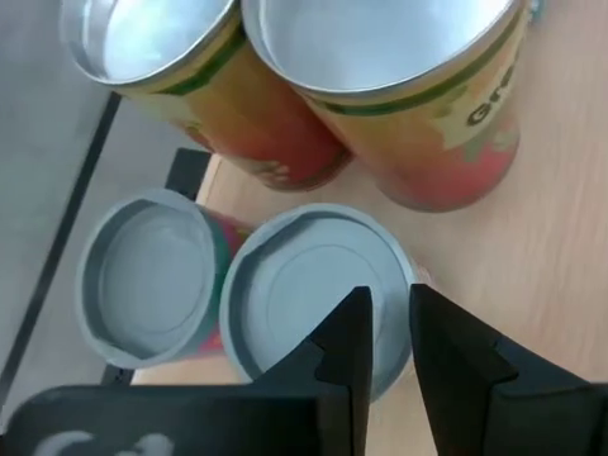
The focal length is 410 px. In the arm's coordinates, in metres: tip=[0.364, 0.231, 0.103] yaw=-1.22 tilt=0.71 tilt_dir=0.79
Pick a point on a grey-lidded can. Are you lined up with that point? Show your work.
Grey-lidded can: at (319, 252)
Going straight down, the gripper lands at: (398, 307)
Error right in the picture ≈ -0.025 m
Error up in the picture ≈ 0.019 m
Picture right, in the arm's axes = (cos(yaw), sin(yaw)) = (cos(-1.22), sin(-1.22)) = (0.344, -0.939)
Picture up, in the arm's axes = (-sin(yaw), cos(yaw)) = (0.939, 0.344)
Move = error right × picture right + error up × picture up = -0.025 × (0.344, -0.939) + 0.019 × (0.939, 0.344) = (0.009, 0.030) m
Goal = tip + move = (0.364, 0.231) + (0.009, 0.030) = (0.373, 0.261) m
Distance to move = √(0.009² + 0.030²) = 0.031 m
Lined up (within 0.02 m)? 0.031 ≥ 0.02, so no
